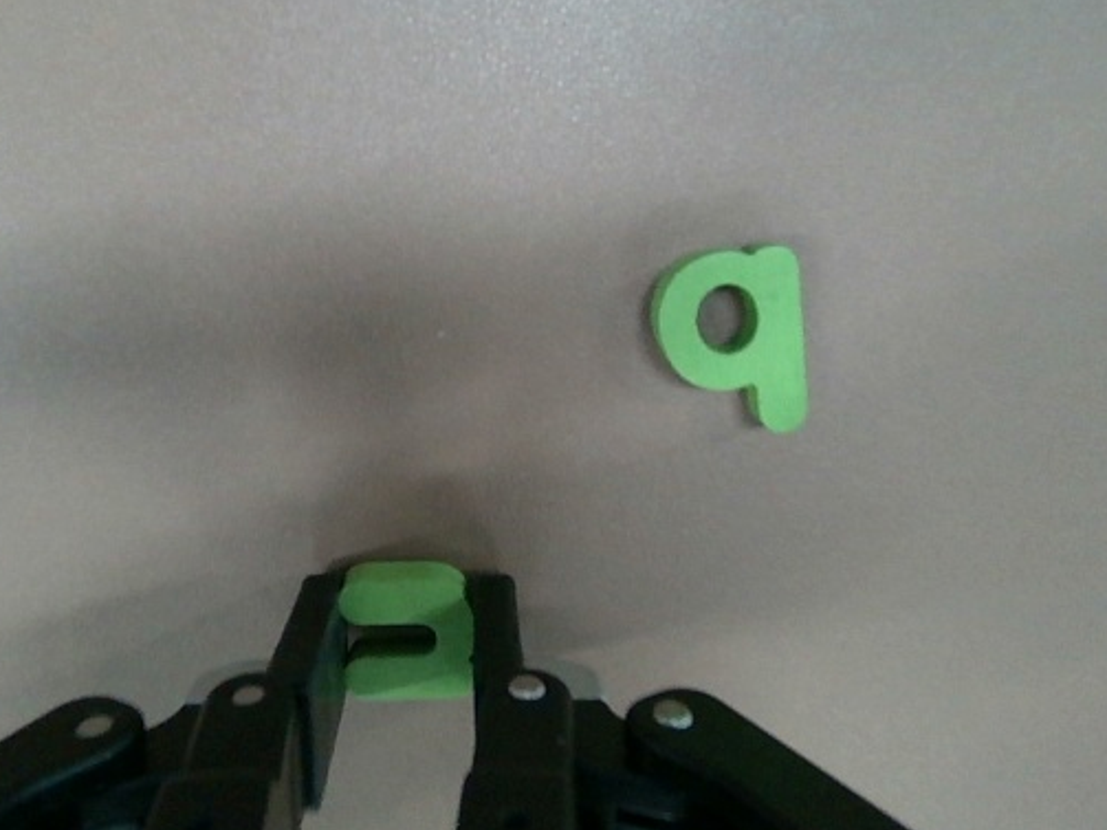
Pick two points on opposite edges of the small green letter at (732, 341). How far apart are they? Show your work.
Actual size ≈ 2.4 cm
Endpoints: (660, 346), (801, 337)
Size in the image = √((801 - 660)² + (346 - 337)²) = 141 px
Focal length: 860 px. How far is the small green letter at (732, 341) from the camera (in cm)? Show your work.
Distance from the camera = focal length · actual size / size in the image = 860 · 2.4 / 141 = 14.6 cm
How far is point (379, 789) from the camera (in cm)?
16.7
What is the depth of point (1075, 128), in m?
0.144
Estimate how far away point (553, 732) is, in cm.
10.7
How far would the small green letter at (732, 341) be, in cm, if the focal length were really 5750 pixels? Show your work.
Distance from the camera = focal length · actual size / size in the image = 5750 · 2.4 / 141 = 97.9 cm
